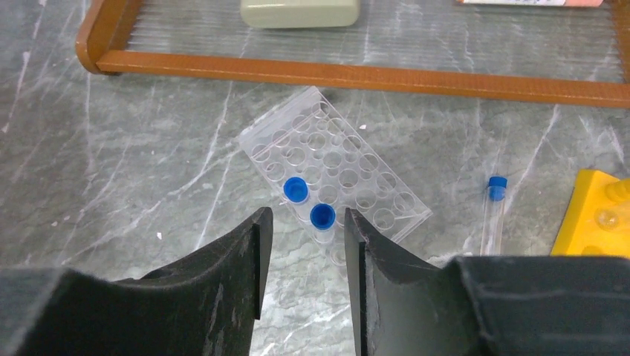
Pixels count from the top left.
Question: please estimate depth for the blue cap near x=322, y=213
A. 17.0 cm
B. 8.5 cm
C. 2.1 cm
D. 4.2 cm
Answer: A

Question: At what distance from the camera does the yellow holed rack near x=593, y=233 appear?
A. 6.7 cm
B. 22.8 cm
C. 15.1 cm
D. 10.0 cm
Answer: B

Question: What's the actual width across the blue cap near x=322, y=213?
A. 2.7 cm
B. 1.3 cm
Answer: B

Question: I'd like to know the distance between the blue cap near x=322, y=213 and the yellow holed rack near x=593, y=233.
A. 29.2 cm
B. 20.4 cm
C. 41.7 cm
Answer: B

